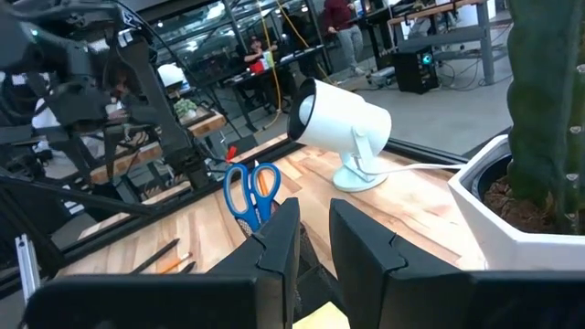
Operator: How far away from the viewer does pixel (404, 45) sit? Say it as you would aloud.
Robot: Three hundred forty-nine centimetres
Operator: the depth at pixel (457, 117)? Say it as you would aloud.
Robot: Two hundred fifty-five centimetres
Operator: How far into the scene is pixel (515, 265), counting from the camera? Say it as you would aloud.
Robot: Seventeen centimetres
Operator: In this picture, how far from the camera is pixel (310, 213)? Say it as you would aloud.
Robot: Fifty-one centimetres
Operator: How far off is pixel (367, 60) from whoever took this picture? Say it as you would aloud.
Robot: Four hundred eighty-two centimetres
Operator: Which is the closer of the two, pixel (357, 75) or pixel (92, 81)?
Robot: Pixel (92, 81)
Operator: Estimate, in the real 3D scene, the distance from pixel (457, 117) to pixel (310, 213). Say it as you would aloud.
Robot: Two hundred fifty-two centimetres
